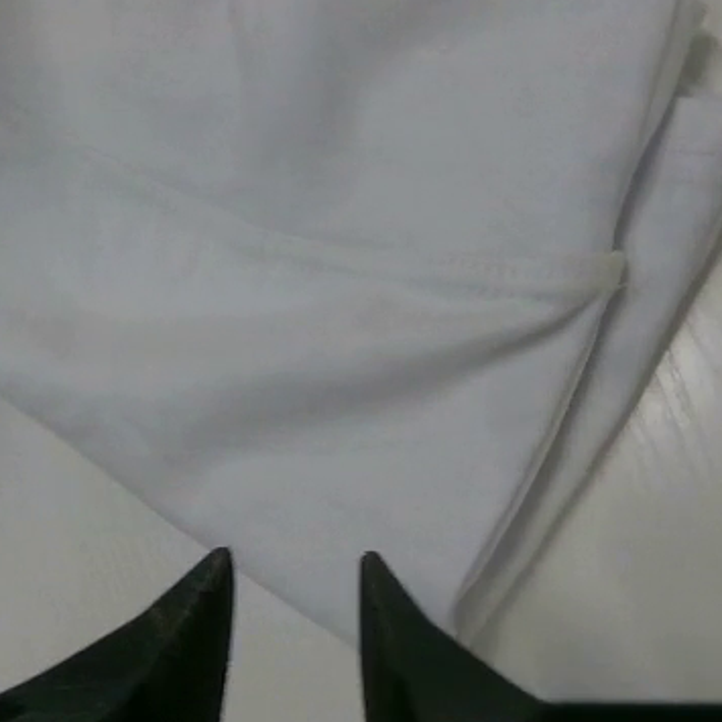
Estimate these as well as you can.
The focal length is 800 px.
**Question:** What's the approach distance from the fingertips to the clothing at (267, 289)?
**Answer:** roughly 0.124 metres

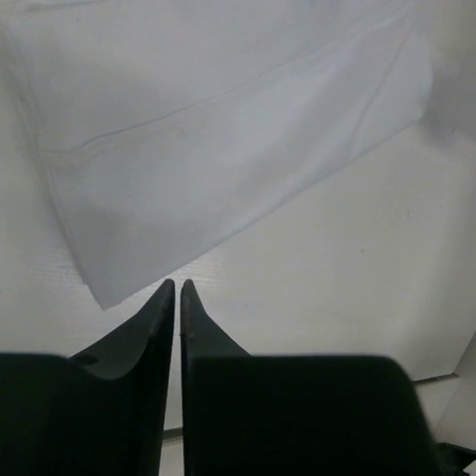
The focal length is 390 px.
**Question:** What's the approach distance from the fingertips to the clothing?
**Answer:** roughly 0.139 metres

